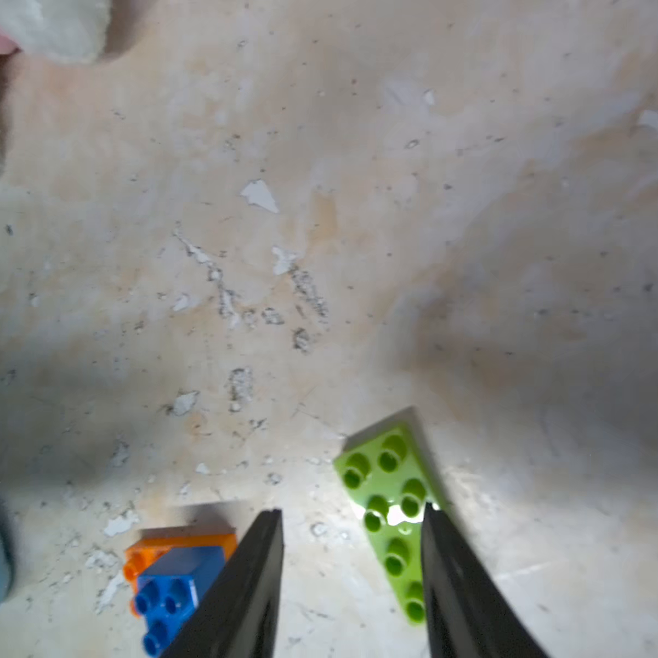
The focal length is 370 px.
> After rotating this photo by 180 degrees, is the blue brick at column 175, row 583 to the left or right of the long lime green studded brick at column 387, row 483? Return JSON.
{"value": "right"}
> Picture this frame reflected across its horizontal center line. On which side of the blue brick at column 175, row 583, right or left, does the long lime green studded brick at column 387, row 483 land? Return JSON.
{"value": "right"}
